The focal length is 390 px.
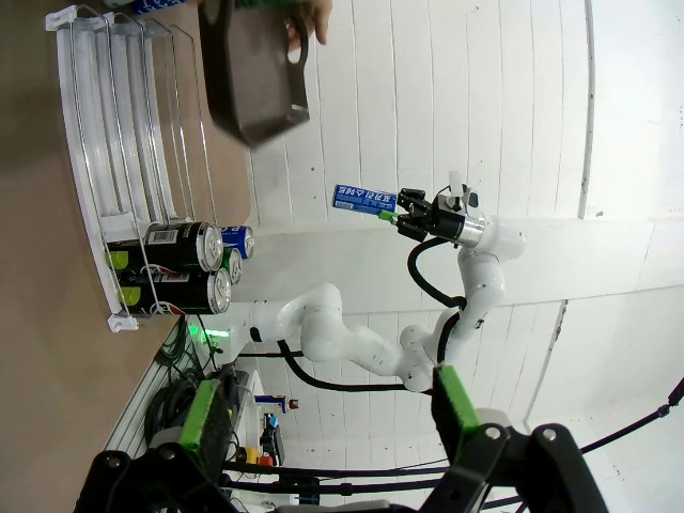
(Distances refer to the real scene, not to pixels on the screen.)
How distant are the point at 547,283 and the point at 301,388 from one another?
5.868 feet

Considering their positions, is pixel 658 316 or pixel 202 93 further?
pixel 658 316

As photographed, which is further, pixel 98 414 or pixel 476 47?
pixel 476 47

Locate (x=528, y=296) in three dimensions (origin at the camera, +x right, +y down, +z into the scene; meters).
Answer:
(1.182, 0.224, 2.224)

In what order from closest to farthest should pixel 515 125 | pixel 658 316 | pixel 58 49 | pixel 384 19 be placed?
pixel 58 49, pixel 384 19, pixel 515 125, pixel 658 316

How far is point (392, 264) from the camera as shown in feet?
7.020

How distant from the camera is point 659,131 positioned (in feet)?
5.946

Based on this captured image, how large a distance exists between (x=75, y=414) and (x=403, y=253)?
190.7 cm

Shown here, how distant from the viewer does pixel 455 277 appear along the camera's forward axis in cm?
217.9

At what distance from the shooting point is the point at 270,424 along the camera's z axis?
1.302m

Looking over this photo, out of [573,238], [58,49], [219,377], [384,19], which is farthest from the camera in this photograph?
[573,238]

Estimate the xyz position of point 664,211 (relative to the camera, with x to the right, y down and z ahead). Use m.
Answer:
(2.296, -0.352, 2.027)

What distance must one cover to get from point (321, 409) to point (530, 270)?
1.739 metres

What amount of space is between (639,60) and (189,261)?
269.2 cm

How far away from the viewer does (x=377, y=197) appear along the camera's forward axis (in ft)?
2.609

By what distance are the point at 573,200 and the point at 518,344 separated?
1059 mm

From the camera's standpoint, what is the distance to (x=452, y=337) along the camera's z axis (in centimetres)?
86.4

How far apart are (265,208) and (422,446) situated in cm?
217.2

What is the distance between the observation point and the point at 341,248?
2104 millimetres

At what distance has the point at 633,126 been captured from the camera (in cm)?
182.3

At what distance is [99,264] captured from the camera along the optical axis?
0.393 meters

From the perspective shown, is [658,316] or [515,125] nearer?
[515,125]

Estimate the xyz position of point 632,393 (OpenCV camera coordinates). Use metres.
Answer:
(2.801, 1.275, 2.790)
